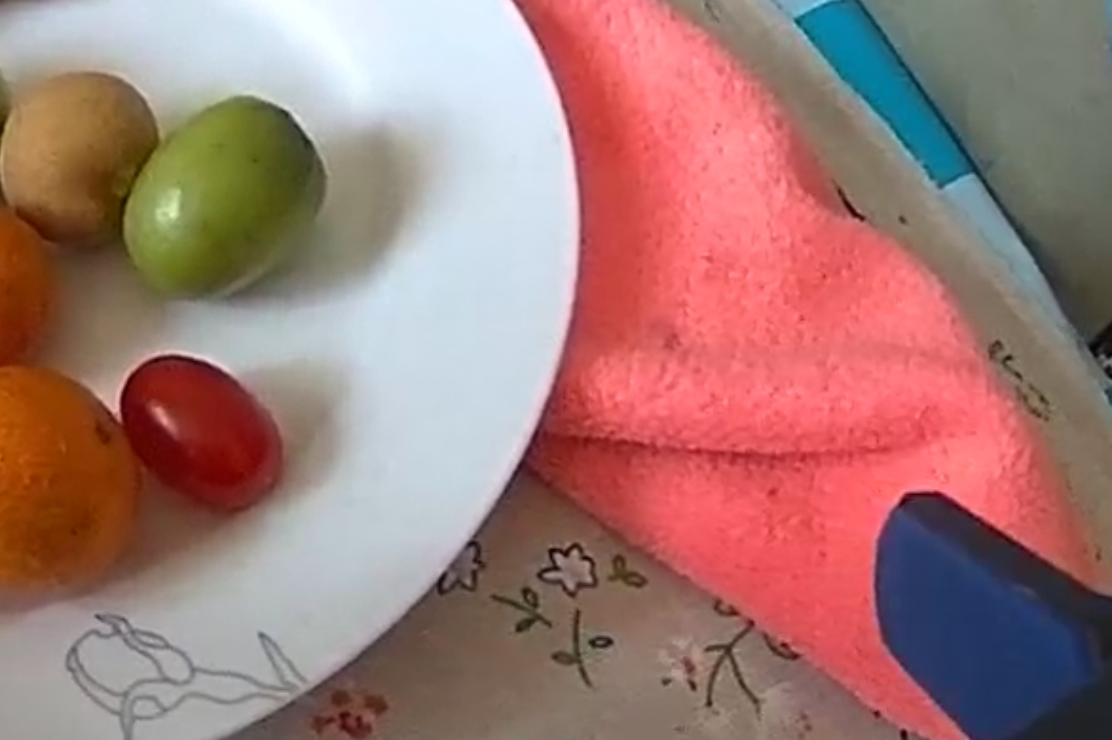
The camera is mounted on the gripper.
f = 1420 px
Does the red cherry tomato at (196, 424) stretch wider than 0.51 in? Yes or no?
yes

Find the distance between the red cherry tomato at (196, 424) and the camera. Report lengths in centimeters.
20.5

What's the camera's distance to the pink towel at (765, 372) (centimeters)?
21.7

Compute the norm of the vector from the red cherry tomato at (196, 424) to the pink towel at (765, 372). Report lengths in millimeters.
88

